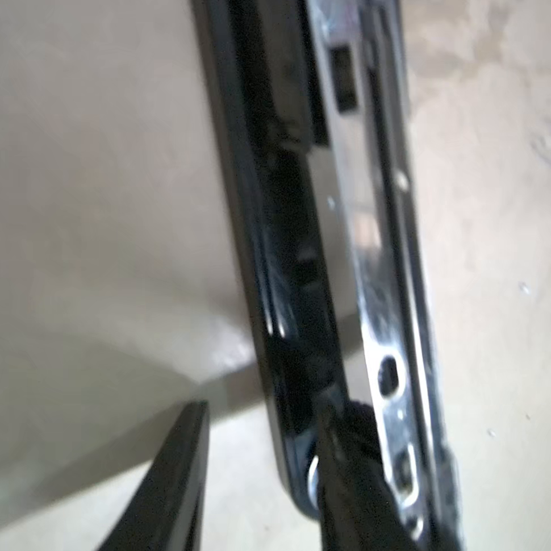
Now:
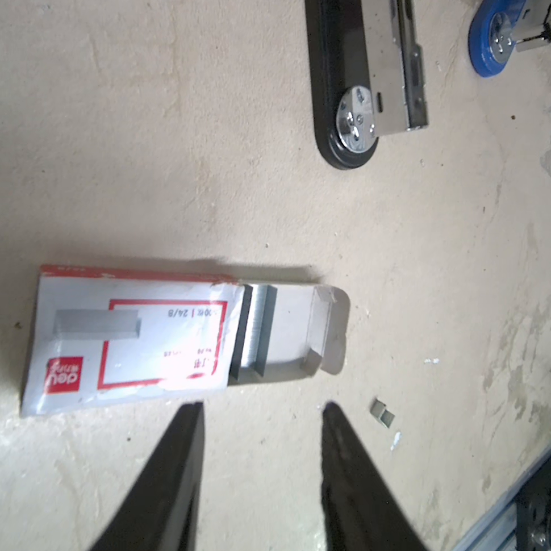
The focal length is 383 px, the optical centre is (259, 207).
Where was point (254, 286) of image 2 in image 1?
out of view
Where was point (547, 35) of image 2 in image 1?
out of view
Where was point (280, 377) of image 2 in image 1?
out of view
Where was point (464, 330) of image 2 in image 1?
out of view
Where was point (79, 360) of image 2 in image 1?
out of view
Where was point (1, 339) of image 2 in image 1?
out of view
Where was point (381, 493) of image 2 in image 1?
on the gripper
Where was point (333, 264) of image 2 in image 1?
out of view
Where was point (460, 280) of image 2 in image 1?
out of view
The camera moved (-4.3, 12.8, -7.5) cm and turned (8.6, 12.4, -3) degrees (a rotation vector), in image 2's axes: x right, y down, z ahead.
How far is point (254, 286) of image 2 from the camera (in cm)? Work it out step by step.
Match in image 1: out of view, so can't triangulate
Estimated depth ≈ 15.5 cm
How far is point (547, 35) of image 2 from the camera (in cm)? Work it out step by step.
Match in image 1: out of view, so can't triangulate
Estimated depth ≈ 21.3 cm
